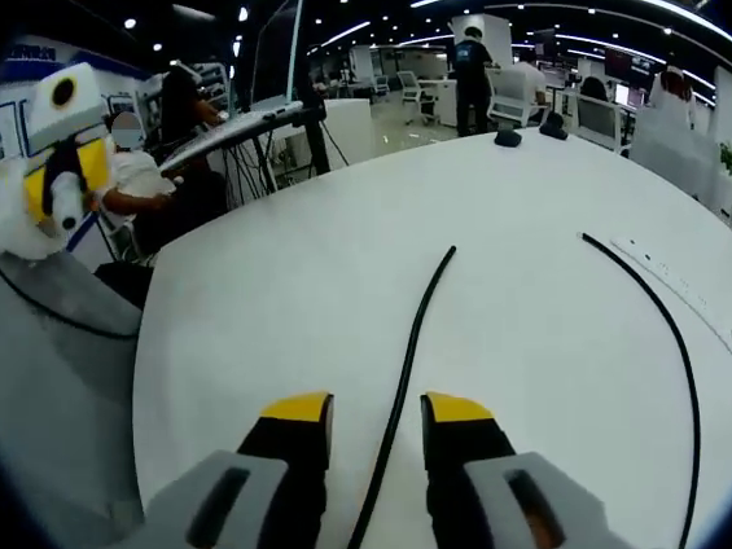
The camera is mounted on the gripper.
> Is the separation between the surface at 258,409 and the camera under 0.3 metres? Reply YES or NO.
YES
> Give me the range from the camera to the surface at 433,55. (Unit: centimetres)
430.6 centimetres
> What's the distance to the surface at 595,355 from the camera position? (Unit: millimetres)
154 millimetres
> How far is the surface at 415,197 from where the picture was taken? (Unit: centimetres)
38.1 centimetres
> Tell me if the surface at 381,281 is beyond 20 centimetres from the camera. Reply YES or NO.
YES
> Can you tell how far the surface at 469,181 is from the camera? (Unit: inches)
15.7 inches
